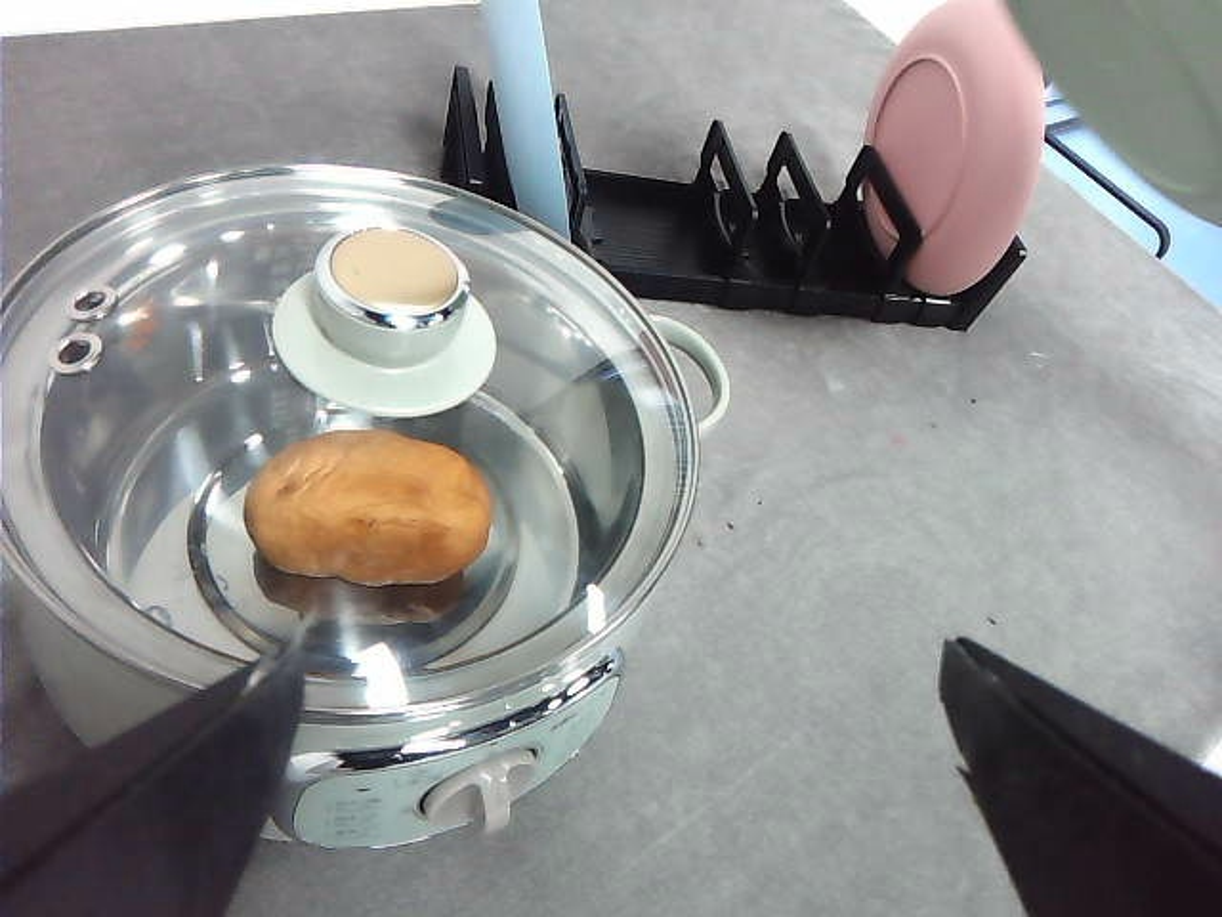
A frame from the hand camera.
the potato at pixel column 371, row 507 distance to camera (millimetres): 329
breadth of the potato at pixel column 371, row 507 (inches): 2.4
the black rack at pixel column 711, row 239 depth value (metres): 0.639
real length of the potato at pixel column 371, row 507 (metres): 0.093
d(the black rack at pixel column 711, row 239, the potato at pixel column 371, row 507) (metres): 0.391
